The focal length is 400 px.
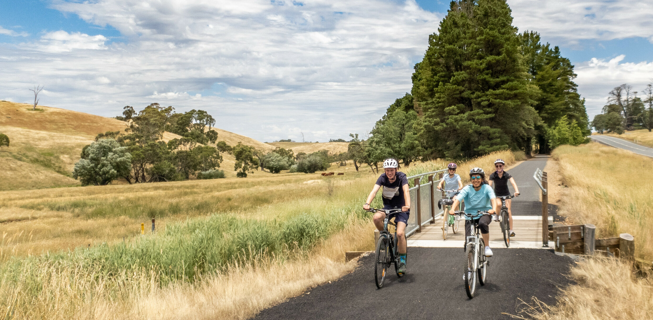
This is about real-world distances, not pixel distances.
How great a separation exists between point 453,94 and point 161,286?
36274 millimetres

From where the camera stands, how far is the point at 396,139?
51.5m

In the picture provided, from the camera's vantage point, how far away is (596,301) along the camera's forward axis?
531 centimetres

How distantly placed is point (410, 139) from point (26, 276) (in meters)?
45.5

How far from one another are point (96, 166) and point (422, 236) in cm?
6316

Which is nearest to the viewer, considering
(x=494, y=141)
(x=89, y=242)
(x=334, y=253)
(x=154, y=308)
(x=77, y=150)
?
(x=154, y=308)

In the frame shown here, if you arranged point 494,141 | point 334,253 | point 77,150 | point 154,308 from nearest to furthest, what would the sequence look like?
point 154,308 < point 334,253 < point 494,141 < point 77,150

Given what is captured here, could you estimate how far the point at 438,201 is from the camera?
11.3m

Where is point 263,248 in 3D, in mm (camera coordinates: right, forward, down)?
(-1804, 11371, 2548)

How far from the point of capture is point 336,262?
27.7 feet

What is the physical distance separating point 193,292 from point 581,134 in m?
75.3

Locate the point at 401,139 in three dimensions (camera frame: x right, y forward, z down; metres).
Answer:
(10.02, 52.96, -2.71)

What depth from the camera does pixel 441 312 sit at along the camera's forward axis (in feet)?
17.4

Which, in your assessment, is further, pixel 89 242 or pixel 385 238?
pixel 89 242

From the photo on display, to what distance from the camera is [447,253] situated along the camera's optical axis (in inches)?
330

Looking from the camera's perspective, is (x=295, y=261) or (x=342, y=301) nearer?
(x=342, y=301)

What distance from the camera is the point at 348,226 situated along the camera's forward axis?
38.6ft

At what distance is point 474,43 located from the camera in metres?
39.1

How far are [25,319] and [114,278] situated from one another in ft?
11.6

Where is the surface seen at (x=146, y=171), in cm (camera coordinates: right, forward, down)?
(-3151, 6927, 207)

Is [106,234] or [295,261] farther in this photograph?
[106,234]

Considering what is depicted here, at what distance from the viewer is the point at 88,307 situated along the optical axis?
5.51 meters

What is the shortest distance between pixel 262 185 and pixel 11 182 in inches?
1579
